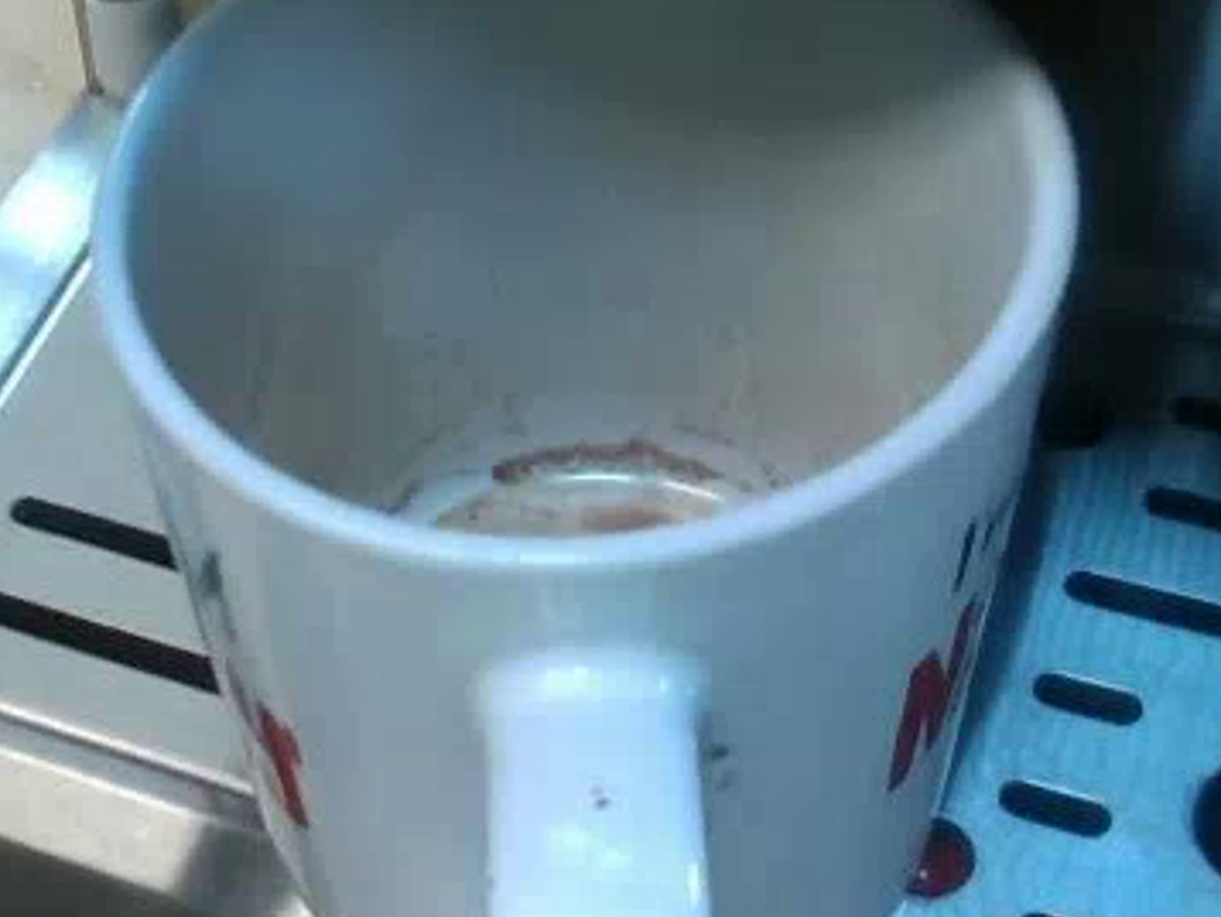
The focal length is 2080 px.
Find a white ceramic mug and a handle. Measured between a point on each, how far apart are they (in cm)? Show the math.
White ceramic mug: pixel (620, 203), depth ~ 22.1 cm
Handle: pixel (596, 860), depth ~ 15.4 cm
Gap across the image ~ 6.4 cm
Depth gap = 22.1 - 15.4 = 6.7 cm
Straight-line distance = sqrt(gap across the image**2 + depth gap**2) = sqrt(6.4**2 + 6.7**2) = 9.3 cm
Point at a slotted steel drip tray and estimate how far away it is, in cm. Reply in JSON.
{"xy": [11, 816], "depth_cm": 26.2}
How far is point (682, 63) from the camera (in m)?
0.206
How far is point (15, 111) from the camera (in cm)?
41.2
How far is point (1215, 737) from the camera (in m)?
0.245
